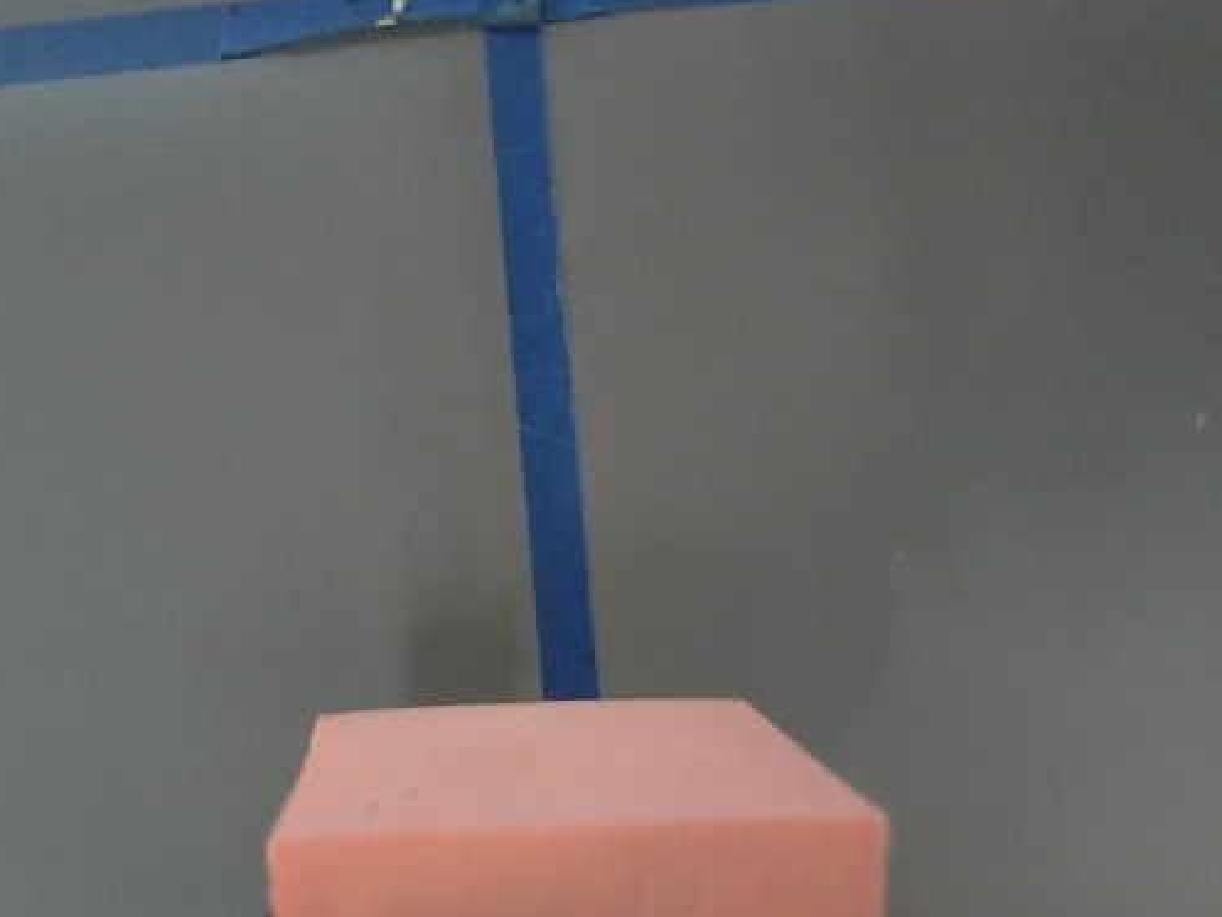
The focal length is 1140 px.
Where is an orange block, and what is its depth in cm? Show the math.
Pixel: (564, 891)
Opposite edges: (271, 891), (883, 891)
Apparent size = 883 - 271 = 612 px
Actual size: about 6.1 cm
Depth = focal length * actual size / apparent size = 1140 * 6.1 / 612 = 11.4 cm
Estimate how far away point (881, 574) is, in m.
0.20
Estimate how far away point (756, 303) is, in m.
0.20
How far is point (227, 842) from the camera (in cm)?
20.0
